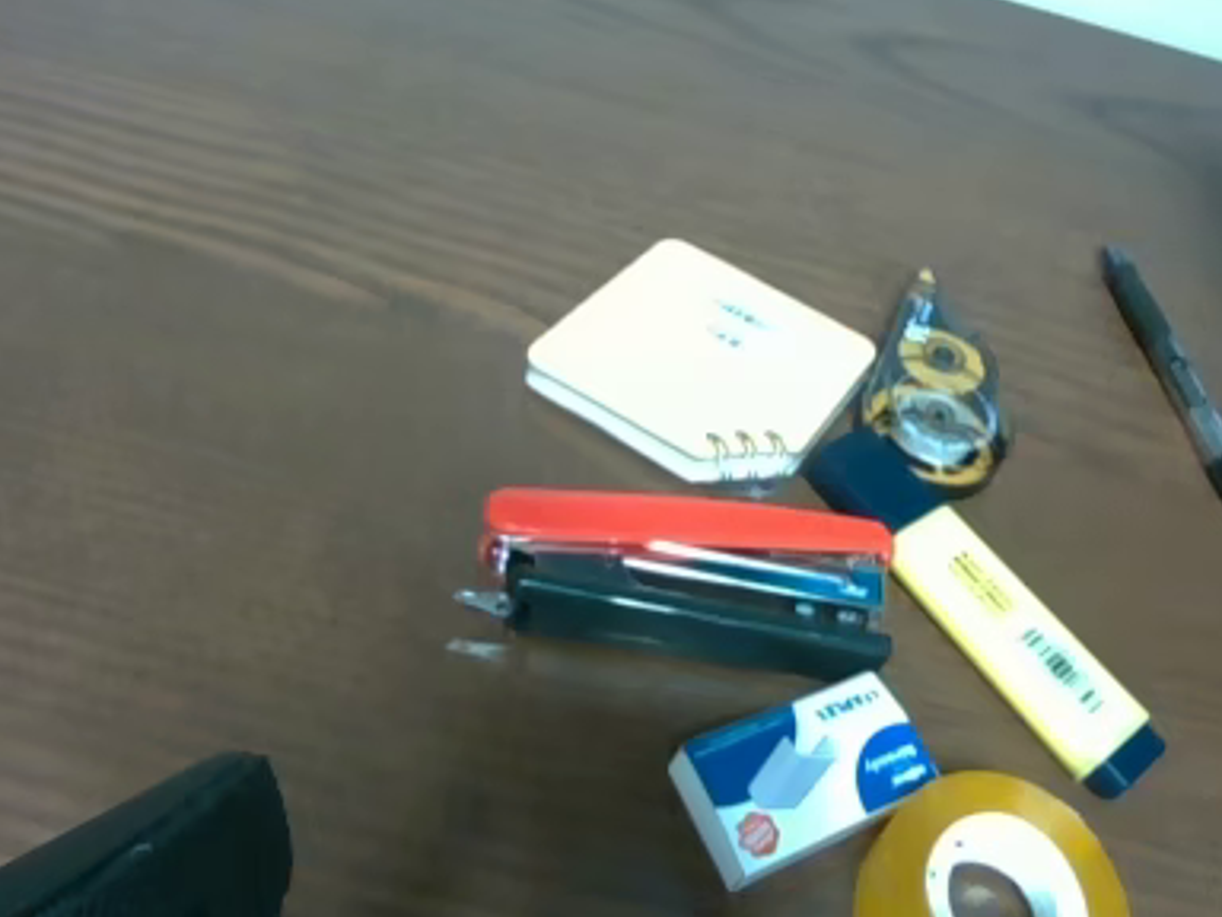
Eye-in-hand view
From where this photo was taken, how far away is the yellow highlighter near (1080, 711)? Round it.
Depth: 25 cm.
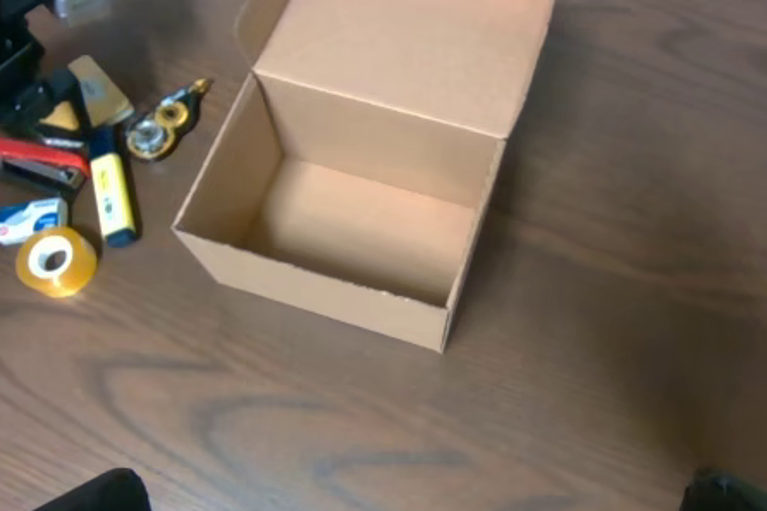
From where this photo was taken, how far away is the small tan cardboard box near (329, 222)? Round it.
Depth: 47 cm.
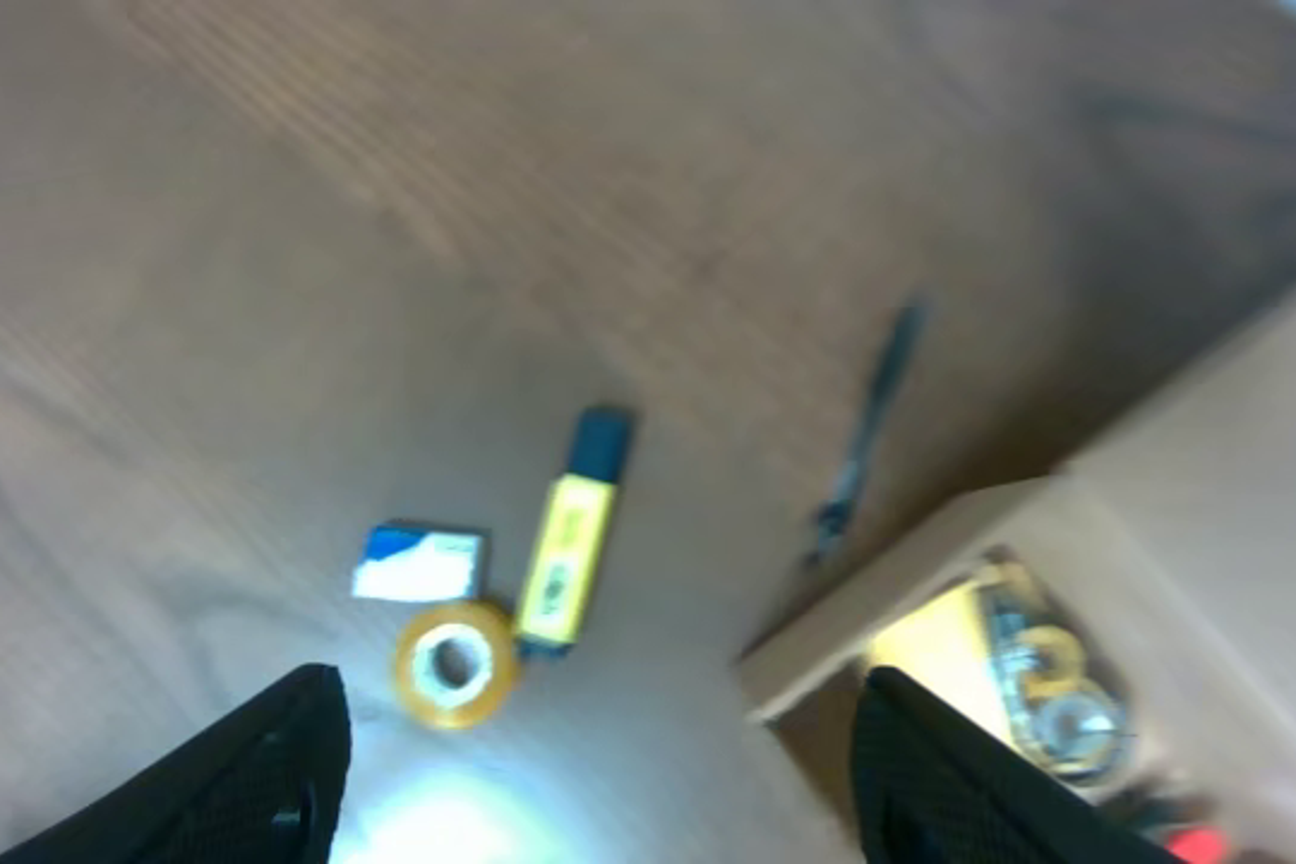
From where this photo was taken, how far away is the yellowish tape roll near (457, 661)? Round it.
Depth: 36 cm.
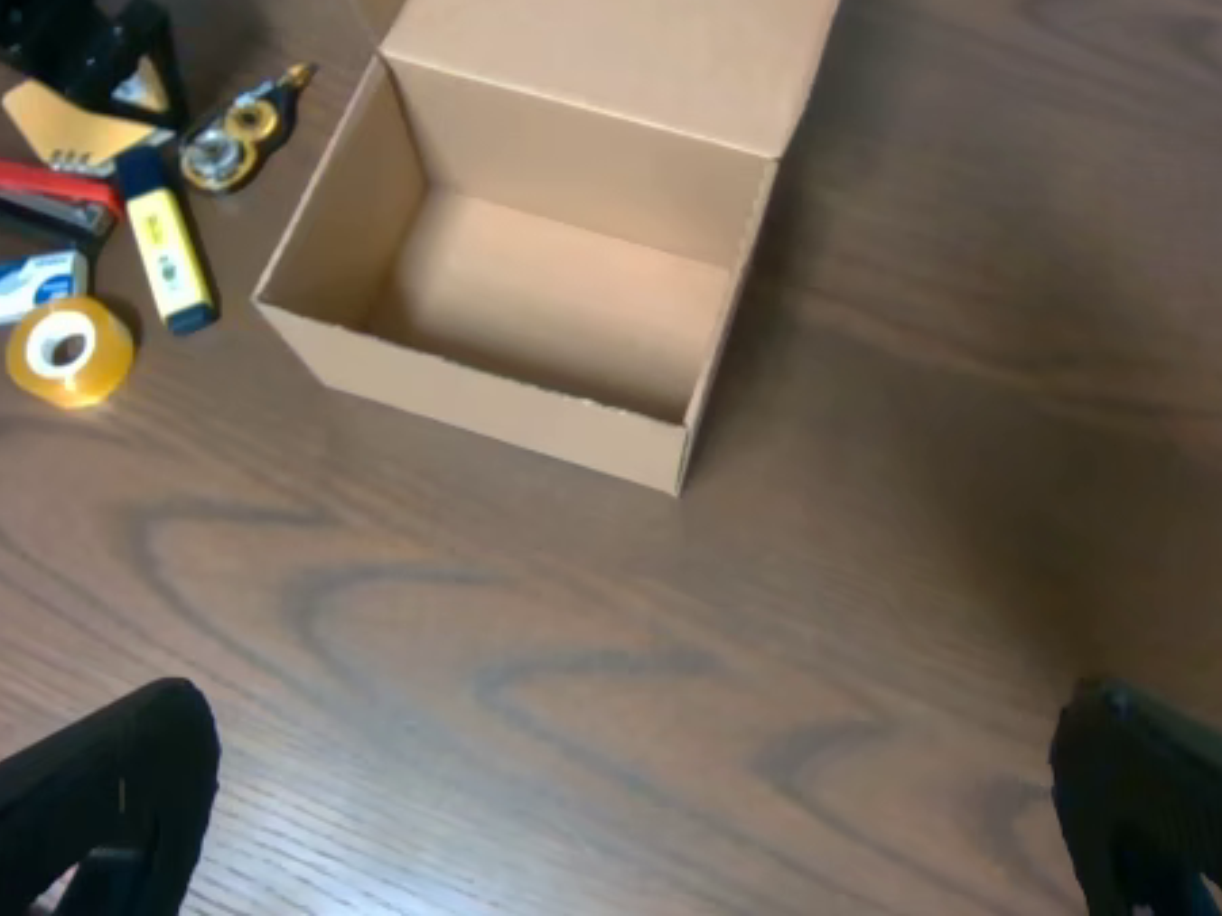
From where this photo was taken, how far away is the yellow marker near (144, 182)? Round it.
Depth: 48 cm.
